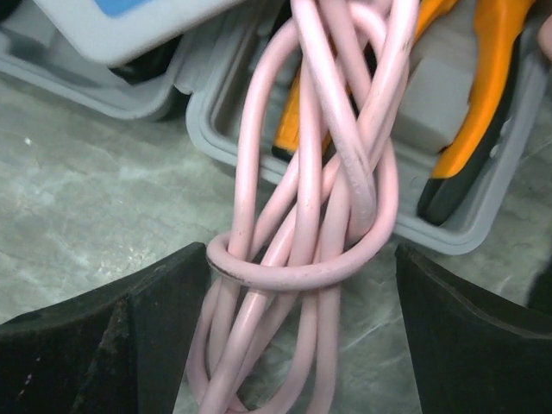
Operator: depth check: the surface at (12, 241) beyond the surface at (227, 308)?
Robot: Yes.
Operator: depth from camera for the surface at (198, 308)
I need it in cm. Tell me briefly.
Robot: 14.1 centimeters or so.
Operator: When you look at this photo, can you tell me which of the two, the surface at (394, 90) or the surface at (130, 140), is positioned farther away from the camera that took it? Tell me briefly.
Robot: The surface at (130, 140) sits farther back.
